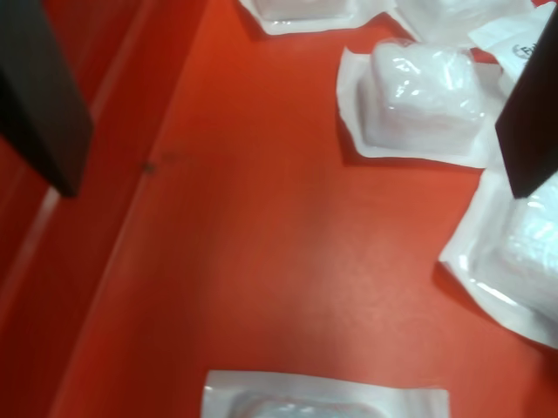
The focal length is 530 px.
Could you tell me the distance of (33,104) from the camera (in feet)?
0.280

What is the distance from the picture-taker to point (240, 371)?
0.193 metres

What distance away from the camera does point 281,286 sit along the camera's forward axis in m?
0.215

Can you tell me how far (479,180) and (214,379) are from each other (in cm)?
15.0

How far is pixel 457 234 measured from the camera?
0.228 m

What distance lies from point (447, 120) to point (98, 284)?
16.5 cm

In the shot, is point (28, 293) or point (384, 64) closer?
point (28, 293)

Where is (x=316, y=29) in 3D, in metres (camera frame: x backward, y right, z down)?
(-0.297, 0.021, -0.097)

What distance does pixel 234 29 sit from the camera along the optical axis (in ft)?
0.961

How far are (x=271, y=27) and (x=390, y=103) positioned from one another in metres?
0.092

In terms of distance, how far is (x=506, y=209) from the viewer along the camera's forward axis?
0.729 feet

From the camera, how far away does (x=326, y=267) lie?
0.723ft

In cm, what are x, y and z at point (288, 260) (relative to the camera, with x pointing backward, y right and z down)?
(-22.1, 0.4, 2.4)

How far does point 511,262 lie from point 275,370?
9.9 centimetres

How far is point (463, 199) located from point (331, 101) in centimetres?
8.1

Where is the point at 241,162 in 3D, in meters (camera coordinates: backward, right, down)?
(-0.246, -0.017, -0.019)

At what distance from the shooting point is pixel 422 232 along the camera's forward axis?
23.3 cm

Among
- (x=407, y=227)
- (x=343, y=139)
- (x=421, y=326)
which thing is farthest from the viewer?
(x=343, y=139)

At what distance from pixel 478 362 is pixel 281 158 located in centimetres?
12.0

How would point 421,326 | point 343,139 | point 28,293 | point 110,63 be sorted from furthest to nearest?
point 343,139 → point 421,326 → point 110,63 → point 28,293

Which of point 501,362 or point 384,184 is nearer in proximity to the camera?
point 501,362

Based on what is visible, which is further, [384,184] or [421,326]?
[384,184]

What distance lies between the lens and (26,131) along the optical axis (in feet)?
0.283
